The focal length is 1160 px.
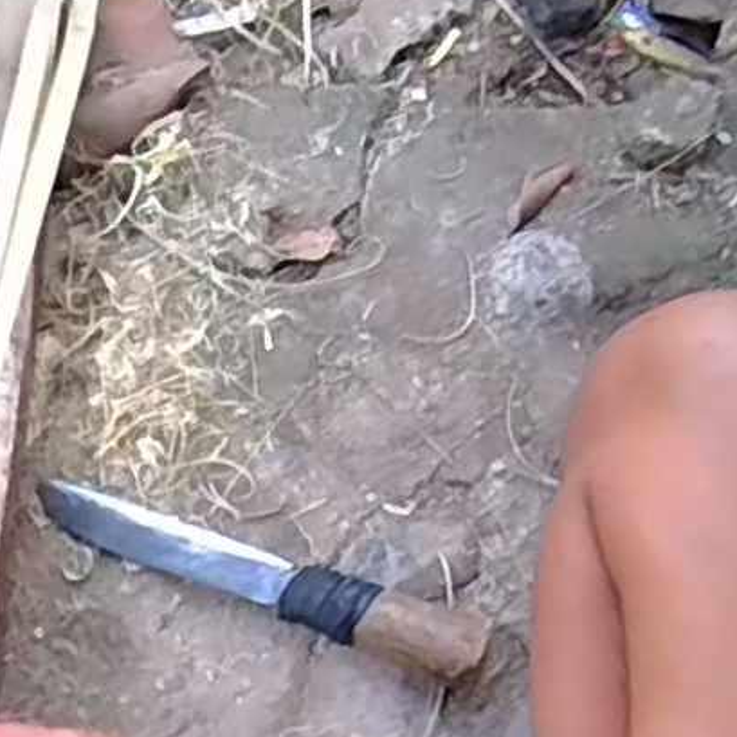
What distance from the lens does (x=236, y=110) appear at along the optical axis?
0.942m

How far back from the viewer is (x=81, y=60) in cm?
80.3

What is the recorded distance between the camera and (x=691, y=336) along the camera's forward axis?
461mm

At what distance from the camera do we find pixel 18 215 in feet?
2.256

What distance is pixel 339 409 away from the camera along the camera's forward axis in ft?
2.653

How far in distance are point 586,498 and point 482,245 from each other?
0.419 m

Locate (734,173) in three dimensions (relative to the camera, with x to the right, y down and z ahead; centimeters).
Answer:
(28.1, -15.0, 89.8)

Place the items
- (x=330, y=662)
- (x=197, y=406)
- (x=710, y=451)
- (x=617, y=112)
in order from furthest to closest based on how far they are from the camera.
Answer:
(x=617, y=112) → (x=197, y=406) → (x=330, y=662) → (x=710, y=451)

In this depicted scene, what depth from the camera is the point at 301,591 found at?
0.720m

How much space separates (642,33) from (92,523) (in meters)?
0.646

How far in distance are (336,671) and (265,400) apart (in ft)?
0.642

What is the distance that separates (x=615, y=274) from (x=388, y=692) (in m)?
0.330

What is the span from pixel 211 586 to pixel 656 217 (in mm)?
419

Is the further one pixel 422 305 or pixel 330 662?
pixel 422 305

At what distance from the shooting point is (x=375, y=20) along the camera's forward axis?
996mm

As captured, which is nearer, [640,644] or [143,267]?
[640,644]

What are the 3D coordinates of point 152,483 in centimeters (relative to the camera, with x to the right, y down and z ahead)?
(-14.4, 7.7, 77.5)

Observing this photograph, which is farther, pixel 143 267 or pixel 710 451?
pixel 143 267

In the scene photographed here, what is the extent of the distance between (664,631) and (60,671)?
1.383ft

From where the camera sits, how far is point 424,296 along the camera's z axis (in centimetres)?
85.1

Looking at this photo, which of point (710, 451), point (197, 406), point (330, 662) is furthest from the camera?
point (197, 406)

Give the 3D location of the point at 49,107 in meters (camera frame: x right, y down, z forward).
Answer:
(-0.206, -0.169, 0.752)

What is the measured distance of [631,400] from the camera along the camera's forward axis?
46.5cm
